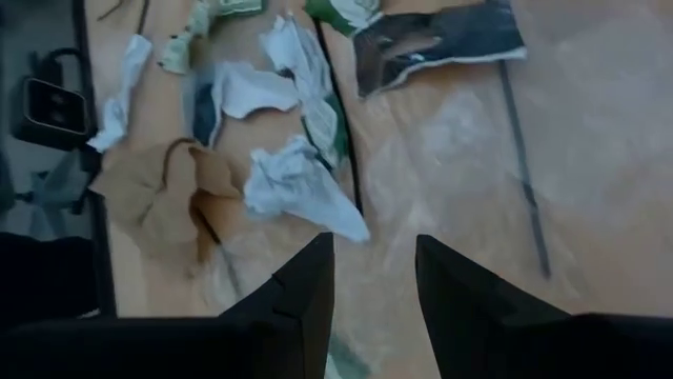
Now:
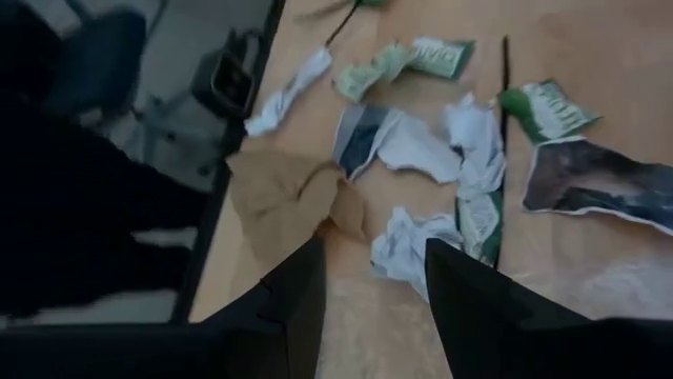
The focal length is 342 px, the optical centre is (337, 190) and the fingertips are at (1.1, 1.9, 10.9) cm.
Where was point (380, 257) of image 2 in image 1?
[250, 200]
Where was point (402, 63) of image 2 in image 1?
[209, 14]
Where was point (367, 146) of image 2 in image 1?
[211, 109]
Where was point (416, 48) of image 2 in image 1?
out of view
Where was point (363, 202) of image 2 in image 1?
[226, 161]
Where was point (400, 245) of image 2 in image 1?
[256, 179]
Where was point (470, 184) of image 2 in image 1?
[308, 98]
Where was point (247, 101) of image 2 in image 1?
[86, 121]
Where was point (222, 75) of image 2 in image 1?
[37, 102]
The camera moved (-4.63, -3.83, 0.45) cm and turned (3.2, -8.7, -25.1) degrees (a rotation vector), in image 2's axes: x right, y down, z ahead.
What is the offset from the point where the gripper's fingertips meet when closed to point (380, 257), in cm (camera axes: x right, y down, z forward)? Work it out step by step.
In image 1: (250, 200)
Lens distortion: small
Without the rotation = (250, 200) rotated by (-3.2, 8.7, 25.1) degrees = (302, 192)
Parallax in x = 302 - 380 = -78 px
Pixels from centre = 302 - 337 = -35 px
Depth = (focal length * move right - pixels from centre * move ahead) / parallax = (342 * (-4.63) - (-35) * 0.45) / (-78) = (-1583.46 - (-15.75)) / (-78) = -1567.71 / (-78) = 20.1 cm
Right of the camera = (x - centre x) * depth / focal length = (380 - 337) * 20.1 / 342 = 2.5 cm
Down from the camera = (y - centre y) * depth / focal length = (257 - 190) * 20.1 / 342 = 3.9 cm
From the fingertips = (right, down, depth) - fingertips = (2.5, 3.9, 20.1) - (1.1, 1.9, 10.9) = (1.4, 2.0, 9.2) cm
Would closing now pinch that exact spot? no
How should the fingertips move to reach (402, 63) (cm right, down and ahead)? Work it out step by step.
In image 1: (209, 14)
Lens distortion: small
Without the rotation = (209, 14) rotated by (-3.2, 8.7, 25.1) degrees = (343, 17)
Parallax in x = 343 - 402 = -59 px
Pixels from centre = 343 - 337 = 6 px
Depth = (focal length * move right - pixels from centre * move ahead) / parallax = (342 * (-4.63) - 6 * 0.45) / (-59) = (-1583.46 - 2.7) / (-59) = -1586.16 / (-59) = 26.9 cm
Right of the camera = (x - centre x) * depth / focal length = (402 - 337) * 26.9 / 342 = 5.1 cm
Down from the camera = (y - centre y) * depth / focal length = (63 - 190) * 26.9 / 342 = -10.0 cm
From the fingertips = (right, down, depth) - fingertips = (5.1, -10.0, 26.9) - (1.1, 1.9, 10.9) = (4.0, -11.9, 16.0) cm
Would closing now pinch that exact spot? no
